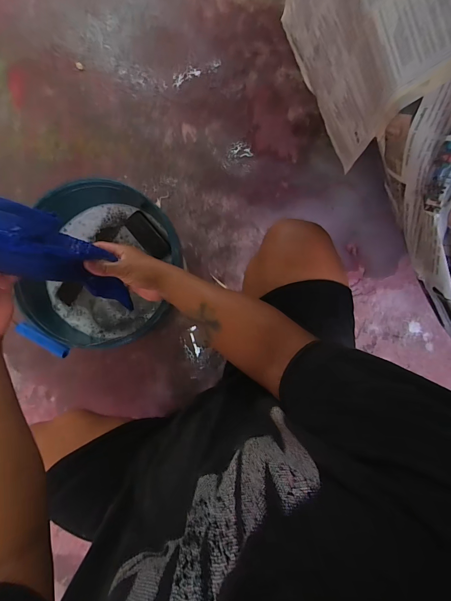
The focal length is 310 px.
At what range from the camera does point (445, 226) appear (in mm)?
356

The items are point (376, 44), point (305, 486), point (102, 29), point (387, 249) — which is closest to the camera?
point (305, 486)

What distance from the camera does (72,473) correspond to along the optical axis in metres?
0.541

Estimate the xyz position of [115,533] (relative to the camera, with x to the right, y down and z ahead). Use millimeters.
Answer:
(-132, 280, 374)

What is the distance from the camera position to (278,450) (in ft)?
0.979

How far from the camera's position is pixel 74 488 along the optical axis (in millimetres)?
534

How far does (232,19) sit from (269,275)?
2.865 ft

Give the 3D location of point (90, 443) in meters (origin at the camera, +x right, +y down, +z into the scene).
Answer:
(-0.243, 0.258, 0.563)

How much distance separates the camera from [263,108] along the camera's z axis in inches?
35.86

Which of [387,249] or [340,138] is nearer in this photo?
[340,138]

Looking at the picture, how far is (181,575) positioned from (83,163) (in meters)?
0.987

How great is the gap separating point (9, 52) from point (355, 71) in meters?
1.067

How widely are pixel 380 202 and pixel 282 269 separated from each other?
48.1 cm

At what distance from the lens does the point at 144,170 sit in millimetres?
887

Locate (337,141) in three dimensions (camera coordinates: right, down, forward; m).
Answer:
(0.193, -0.274, 0.539)

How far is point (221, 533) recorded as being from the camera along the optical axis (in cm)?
25.1

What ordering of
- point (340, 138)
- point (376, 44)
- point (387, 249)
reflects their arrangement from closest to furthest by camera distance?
point (376, 44)
point (340, 138)
point (387, 249)

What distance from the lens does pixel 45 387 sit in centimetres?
86.7

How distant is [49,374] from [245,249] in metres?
0.646

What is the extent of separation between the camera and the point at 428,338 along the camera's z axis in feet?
2.712

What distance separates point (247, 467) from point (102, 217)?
56.6cm

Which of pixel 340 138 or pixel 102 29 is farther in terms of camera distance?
pixel 102 29

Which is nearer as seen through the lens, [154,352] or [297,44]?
[297,44]
